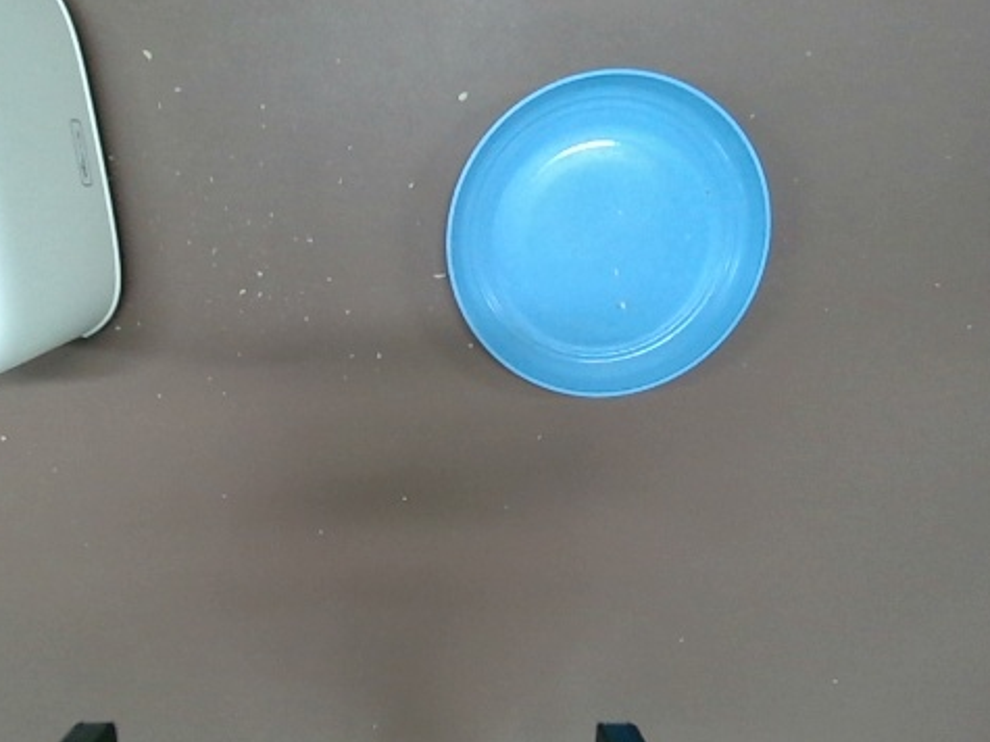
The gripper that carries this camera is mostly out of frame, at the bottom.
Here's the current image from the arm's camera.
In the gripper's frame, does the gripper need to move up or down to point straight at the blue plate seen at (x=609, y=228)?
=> Up.
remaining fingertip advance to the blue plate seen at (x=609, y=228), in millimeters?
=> 365 millimeters.
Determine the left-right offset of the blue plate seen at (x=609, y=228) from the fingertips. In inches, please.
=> 5.3 inches right.
